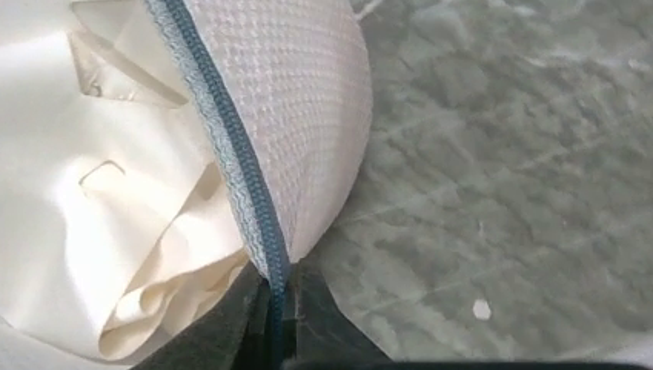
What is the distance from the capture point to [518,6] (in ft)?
0.851

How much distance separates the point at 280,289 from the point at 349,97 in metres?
0.077

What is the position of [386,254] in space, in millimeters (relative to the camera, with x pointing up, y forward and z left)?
(-27, 258, -23)

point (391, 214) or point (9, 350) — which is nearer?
point (9, 350)

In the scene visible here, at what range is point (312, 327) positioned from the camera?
0.096 meters

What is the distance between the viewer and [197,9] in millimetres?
125

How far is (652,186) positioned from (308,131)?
0.163 meters

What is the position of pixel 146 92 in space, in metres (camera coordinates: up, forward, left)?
(0.026, 0.185, 0.050)

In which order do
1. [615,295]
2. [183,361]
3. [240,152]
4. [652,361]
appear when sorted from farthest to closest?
[615,295] → [652,361] → [240,152] → [183,361]

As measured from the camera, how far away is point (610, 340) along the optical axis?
0.250 metres

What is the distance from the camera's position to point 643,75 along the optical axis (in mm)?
255

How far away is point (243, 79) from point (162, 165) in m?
0.065

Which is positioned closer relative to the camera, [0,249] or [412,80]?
[0,249]

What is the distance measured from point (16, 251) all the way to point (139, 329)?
4.0 centimetres

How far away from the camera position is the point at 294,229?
5.34 inches

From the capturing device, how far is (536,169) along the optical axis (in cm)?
25.6

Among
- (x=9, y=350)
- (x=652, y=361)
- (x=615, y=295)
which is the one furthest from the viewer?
(x=615, y=295)

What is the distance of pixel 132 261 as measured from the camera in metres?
0.182

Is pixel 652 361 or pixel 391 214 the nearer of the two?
pixel 652 361

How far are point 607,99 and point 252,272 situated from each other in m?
0.184

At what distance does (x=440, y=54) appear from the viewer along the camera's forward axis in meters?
0.261

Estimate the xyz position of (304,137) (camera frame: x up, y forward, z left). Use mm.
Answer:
(11, 149, 5)

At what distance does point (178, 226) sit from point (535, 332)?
0.144m
